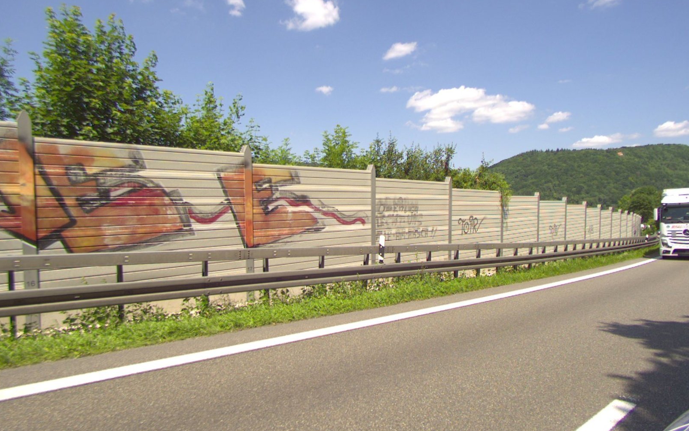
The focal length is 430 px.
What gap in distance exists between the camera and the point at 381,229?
40.3 ft

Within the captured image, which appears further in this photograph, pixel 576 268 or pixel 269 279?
pixel 576 268

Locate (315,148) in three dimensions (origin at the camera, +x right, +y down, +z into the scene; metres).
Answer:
(-1.20, -2.67, 17.59)

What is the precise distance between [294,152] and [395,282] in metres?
6.70

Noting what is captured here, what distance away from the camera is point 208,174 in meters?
8.63

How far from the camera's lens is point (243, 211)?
9199 mm

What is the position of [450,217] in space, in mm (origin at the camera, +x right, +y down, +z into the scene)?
(3640, 79, 14822)

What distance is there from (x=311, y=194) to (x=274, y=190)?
3.55 ft

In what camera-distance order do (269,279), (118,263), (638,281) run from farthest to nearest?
(638,281) → (269,279) → (118,263)

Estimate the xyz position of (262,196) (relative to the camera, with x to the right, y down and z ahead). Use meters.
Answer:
(-1.85, -0.41, 9.54)

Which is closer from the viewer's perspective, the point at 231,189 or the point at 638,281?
the point at 231,189

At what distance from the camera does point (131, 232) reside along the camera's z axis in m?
7.65

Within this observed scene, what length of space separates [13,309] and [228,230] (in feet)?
14.0

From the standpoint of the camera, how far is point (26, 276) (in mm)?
6541

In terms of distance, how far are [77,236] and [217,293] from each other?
257cm

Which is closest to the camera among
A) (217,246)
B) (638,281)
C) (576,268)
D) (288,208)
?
(217,246)

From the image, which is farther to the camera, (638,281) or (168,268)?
(638,281)

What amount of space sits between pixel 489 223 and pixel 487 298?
7.59m

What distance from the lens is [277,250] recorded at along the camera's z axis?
8.12 metres

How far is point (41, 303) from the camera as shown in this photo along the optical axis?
5380 millimetres

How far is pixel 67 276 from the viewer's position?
22.7ft

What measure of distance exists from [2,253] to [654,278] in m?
17.2

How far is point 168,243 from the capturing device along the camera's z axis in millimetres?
8124
